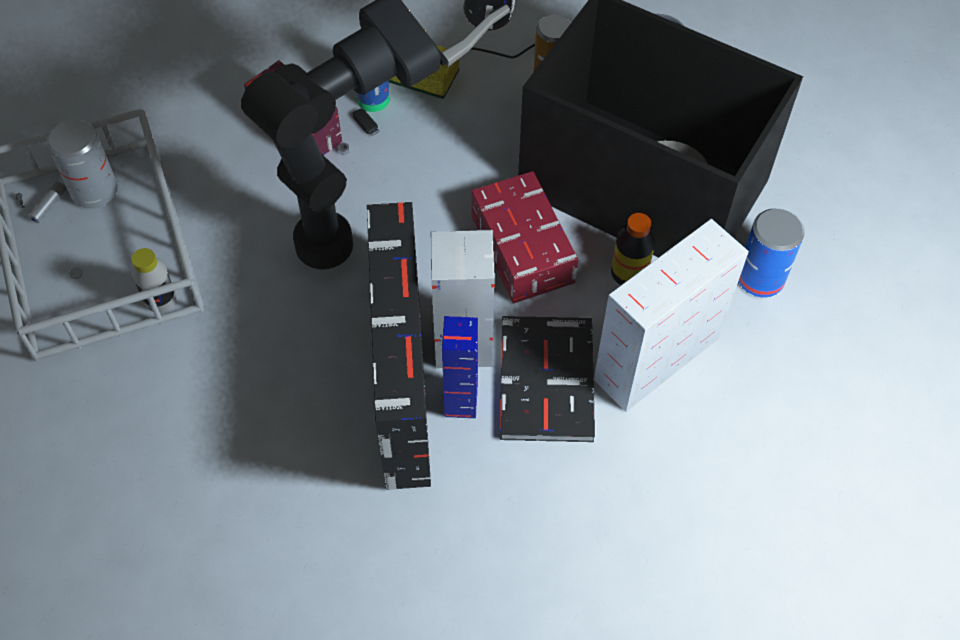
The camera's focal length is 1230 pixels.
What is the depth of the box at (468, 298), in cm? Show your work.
Physical span ≈ 7.2 cm
Edges: (432, 299), (493, 298)
Span in pixels = √((493 - 432)² + (299 - 298)²) = 61 px
Depth = focal length × physical span / span in pixels = 1230 × 7.2 / 61 = 145.2 cm
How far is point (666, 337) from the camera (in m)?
1.47
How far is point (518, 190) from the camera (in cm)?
167.8
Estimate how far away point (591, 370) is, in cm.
158.7
